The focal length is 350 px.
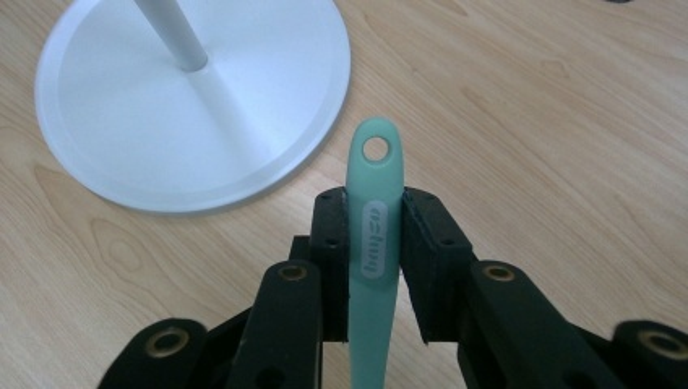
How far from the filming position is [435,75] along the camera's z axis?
9.61 inches

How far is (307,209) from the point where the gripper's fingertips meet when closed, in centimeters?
11.0

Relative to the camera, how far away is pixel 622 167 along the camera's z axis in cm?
22.4

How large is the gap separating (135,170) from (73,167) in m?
0.039

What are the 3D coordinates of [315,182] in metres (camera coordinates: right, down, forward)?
(-0.017, -0.007, 0.222)

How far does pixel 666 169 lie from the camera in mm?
224

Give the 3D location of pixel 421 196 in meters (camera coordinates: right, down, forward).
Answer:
(0.022, 0.001, 0.099)

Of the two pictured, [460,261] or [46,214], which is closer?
[460,261]

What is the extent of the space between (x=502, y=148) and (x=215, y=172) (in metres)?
0.182

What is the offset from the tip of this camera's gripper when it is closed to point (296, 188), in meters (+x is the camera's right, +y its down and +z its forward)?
(-0.038, -0.010, 0.109)

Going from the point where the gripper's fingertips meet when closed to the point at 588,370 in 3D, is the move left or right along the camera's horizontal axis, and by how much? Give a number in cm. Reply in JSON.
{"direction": "right", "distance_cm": 2.5}

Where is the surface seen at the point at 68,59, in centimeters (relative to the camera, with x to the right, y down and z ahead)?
(-18.5, -9.1, 23.6)

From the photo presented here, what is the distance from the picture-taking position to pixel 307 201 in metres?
0.219

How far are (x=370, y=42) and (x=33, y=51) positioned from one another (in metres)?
0.242

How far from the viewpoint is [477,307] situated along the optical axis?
0.066 meters

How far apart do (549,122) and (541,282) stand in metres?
0.106

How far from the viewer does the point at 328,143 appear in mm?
230

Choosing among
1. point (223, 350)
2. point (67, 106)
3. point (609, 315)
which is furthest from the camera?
point (67, 106)

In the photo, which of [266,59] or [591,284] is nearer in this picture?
[591,284]

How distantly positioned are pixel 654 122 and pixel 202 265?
30.6 centimetres

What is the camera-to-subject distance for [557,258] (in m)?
0.208

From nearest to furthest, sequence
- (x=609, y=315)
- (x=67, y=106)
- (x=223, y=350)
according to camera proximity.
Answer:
(x=223, y=350)
(x=609, y=315)
(x=67, y=106)

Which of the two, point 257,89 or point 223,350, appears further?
point 257,89

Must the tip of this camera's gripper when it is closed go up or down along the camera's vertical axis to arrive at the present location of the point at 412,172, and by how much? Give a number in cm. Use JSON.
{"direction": "up", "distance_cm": 2.0}

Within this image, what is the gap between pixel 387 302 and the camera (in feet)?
0.383

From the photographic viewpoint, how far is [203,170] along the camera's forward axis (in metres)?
0.214

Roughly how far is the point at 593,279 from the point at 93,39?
0.356 m
